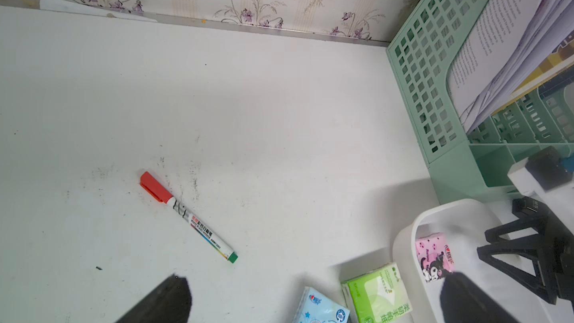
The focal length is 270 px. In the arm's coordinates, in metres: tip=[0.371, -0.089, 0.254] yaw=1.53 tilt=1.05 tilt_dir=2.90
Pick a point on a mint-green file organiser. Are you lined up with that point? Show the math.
Mint-green file organiser: at (456, 64)
Where the gripper would land if it went straight down: (245, 303)
Error right in the picture ≈ 0.267 m
Error up in the picture ≈ 0.294 m
Picture right, in the arm's axes = (cos(yaw), sin(yaw)) = (cos(1.53), sin(1.53)) = (0.041, 0.999)
Picture up, in the arm's axes = (-sin(yaw), cos(yaw)) = (-0.999, 0.041)
Move = error right × picture right + error up × picture up = 0.267 × (0.041, 0.999) + 0.294 × (-0.999, 0.041) = (-0.283, 0.279) m
New position = tip + move = (0.371, -0.089) + (-0.283, 0.279) = (0.088, 0.190) m
Distance to move = √((-0.283)² + 0.279²) = 0.397 m
Lined up (within 0.02 m)? 0.397 ≥ 0.02, so no
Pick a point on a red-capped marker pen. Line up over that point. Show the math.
Red-capped marker pen: at (187, 217)
Where the gripper would land if it went straight down: (245, 303)
Error right in the picture ≈ -0.076 m
Error up in the picture ≈ 0.079 m
Picture right, in the arm's axes = (cos(yaw), sin(yaw)) = (cos(1.53), sin(1.53)) = (0.041, 0.999)
Picture up, in the arm's axes = (-sin(yaw), cos(yaw)) = (-0.999, 0.041)
Move = error right × picture right + error up × picture up = -0.076 × (0.041, 0.999) + 0.079 × (-0.999, 0.041) = (-0.082, -0.073) m
New position = tip + move = (0.371, -0.089) + (-0.082, -0.073) = (0.289, -0.162) m
Distance to move = √((-0.082)² + (-0.073)²) = 0.110 m
Lined up before moving (within 0.02 m)? 0.110 ≥ 0.02, so no
